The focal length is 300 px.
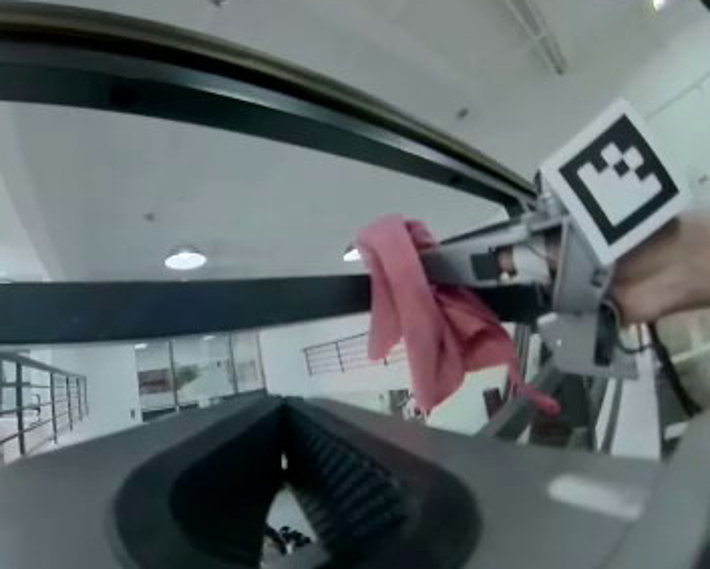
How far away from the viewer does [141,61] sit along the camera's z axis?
0.496ft

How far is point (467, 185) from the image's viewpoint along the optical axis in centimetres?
53.4

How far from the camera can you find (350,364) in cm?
699.1

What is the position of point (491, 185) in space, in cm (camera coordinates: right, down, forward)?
(26.8, -18.0, 56.6)

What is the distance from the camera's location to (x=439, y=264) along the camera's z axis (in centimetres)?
25.4

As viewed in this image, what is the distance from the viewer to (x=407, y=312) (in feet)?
0.819

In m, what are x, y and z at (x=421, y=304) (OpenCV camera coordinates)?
(0.053, 0.016, 0.247)

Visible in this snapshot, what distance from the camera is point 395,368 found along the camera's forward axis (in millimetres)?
6190

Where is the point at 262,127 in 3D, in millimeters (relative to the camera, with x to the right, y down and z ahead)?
(-81, -147, 250)

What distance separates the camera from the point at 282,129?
26.3 centimetres

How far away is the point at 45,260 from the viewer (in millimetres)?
2172

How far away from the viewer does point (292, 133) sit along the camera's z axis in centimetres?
27.4
